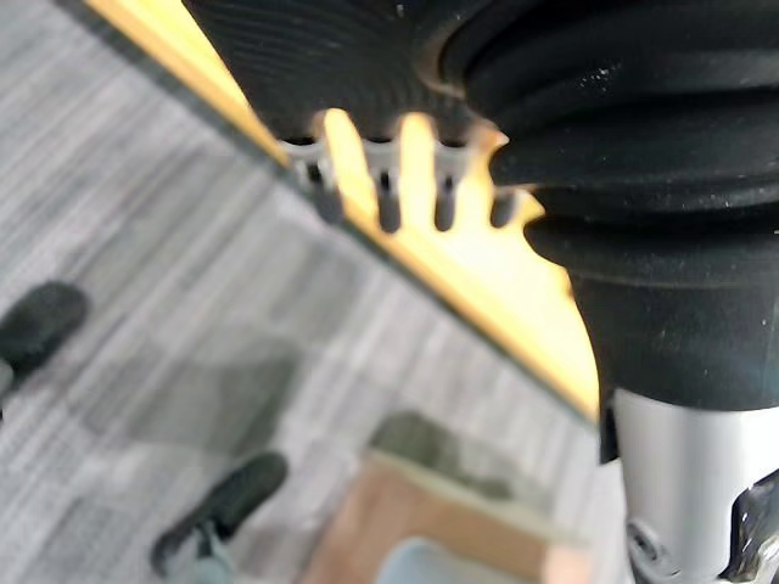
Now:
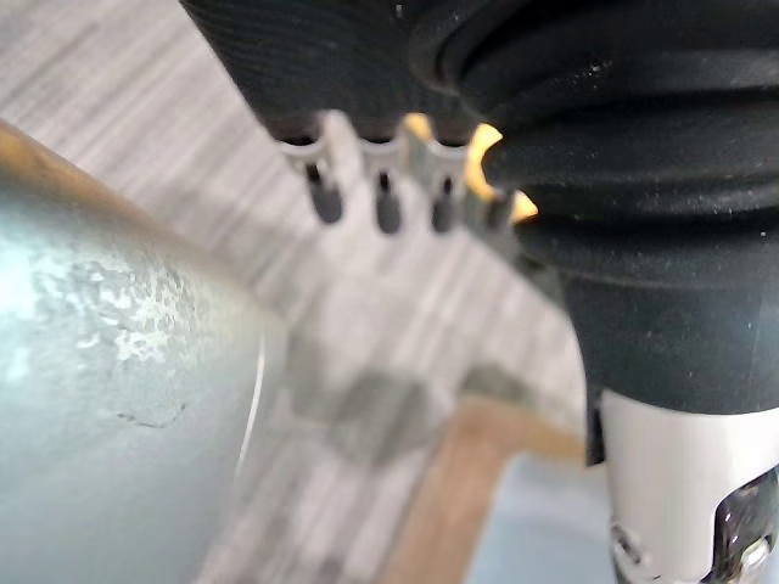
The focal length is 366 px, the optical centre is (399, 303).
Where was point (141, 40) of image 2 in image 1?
out of view
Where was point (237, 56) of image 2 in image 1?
on the gripper
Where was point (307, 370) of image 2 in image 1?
[174, 440]
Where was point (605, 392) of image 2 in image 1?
on the gripper
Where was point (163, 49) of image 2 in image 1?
out of view
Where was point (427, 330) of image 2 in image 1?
[332, 381]
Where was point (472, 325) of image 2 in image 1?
[387, 372]
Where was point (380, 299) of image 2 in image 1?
[273, 351]
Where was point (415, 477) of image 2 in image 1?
[312, 549]
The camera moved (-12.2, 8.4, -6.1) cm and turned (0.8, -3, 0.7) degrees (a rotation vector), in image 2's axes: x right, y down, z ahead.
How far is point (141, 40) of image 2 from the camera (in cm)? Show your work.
In image 1: out of view, so can't triangulate
Depth ≈ 47.8 cm
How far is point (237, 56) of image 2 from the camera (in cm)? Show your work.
In image 1: it moves with the camera, so can't triangulate
Depth ≈ 8.3 cm
